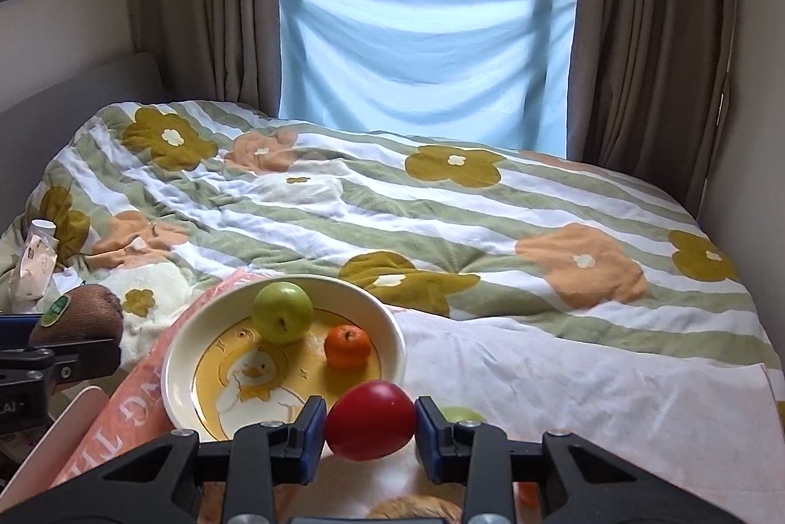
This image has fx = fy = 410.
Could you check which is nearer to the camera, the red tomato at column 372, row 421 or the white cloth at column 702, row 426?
The nearer one is the red tomato.

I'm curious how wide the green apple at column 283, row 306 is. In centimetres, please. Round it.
It's about 5cm across.

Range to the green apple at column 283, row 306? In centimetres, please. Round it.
Around 34cm.

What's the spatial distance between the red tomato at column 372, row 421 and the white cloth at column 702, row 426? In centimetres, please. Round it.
approx 35cm

